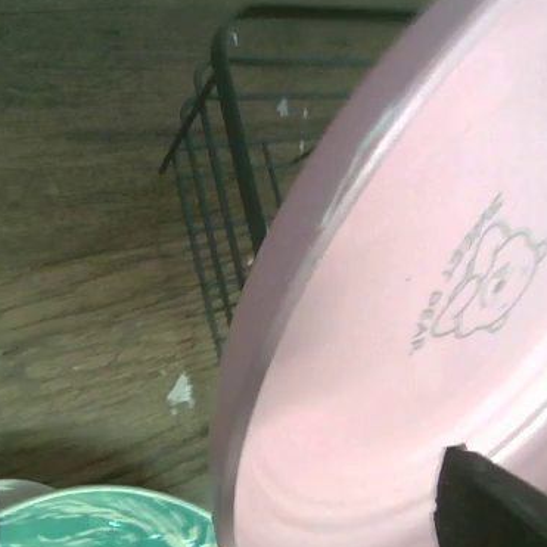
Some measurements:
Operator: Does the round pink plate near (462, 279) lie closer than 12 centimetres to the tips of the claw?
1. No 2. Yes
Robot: 2
